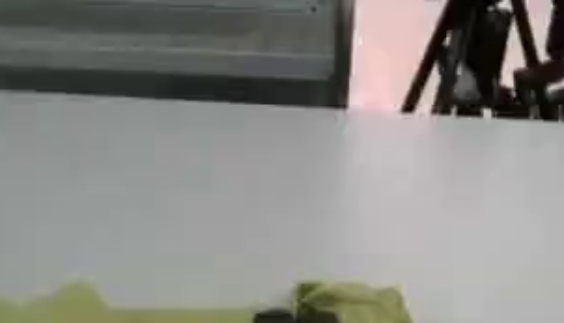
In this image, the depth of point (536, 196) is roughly 43cm.
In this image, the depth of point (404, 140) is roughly 52cm.
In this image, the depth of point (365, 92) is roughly 146cm.
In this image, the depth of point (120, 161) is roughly 47cm.
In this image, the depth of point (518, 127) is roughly 56cm.
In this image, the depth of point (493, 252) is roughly 36cm.
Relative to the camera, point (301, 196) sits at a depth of 42cm.
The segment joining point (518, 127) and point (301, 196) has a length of 25cm.
